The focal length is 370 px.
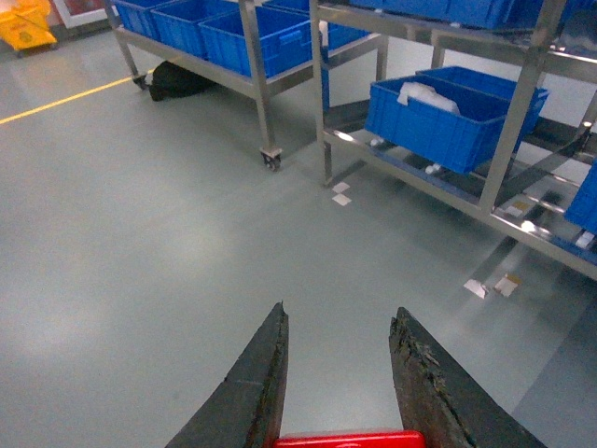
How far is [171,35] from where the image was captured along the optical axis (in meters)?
1.85

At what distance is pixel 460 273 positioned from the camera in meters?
1.21

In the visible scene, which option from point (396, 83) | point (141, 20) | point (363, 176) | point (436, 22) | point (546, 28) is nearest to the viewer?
point (546, 28)

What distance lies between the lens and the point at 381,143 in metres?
1.33

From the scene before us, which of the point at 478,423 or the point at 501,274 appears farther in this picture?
the point at 501,274

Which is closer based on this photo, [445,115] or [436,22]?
[436,22]

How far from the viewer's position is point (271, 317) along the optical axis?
0.09 meters

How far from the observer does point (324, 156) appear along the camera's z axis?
147.0cm

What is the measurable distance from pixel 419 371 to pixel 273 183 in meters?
1.58

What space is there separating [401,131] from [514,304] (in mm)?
651

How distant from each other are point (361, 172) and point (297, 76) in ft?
1.59

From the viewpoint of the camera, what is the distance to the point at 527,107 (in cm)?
80.4

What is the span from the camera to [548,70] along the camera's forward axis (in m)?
0.75

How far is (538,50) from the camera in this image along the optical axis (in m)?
0.74

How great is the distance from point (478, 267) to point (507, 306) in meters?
0.16

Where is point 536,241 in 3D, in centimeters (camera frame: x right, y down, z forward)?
(59.9, 2.1, 95.7)

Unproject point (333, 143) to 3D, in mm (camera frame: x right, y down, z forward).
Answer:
(106, -333, 1383)

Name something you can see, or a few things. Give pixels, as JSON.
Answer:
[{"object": "red block", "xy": [345, 439]}]
